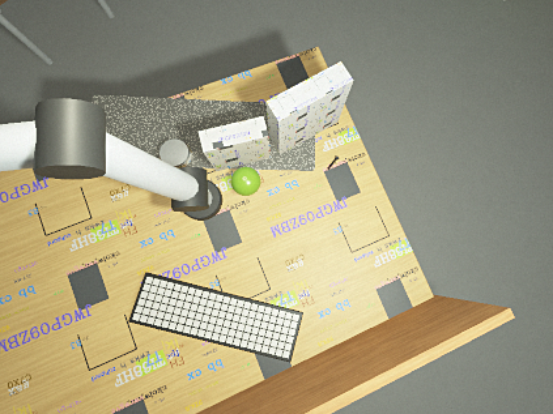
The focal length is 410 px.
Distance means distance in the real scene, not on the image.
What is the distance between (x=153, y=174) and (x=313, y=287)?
22.23 inches

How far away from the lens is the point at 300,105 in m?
0.932

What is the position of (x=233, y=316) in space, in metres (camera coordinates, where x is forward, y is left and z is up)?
(1.135, 0.110, -0.288)

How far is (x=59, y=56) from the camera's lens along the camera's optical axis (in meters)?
2.157

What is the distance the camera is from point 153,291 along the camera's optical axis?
1146 mm

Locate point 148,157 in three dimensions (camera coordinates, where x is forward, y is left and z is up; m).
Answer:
(0.781, 0.230, 0.092)

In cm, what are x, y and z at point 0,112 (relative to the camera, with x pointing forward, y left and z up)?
(211.7, 130.1, 45.5)

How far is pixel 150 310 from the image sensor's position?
114.2 centimetres

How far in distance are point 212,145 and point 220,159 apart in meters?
0.099

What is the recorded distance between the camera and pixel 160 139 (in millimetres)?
1223

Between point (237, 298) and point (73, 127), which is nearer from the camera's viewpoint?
point (73, 127)

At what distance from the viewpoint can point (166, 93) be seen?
6.962ft

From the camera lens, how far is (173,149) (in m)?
1.182

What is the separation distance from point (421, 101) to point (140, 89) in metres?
1.447

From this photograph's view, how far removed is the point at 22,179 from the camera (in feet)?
3.977

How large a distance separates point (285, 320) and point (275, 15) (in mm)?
1704

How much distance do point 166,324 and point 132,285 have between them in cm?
14.1

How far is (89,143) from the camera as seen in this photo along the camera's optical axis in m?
0.600

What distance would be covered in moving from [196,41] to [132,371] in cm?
164.5
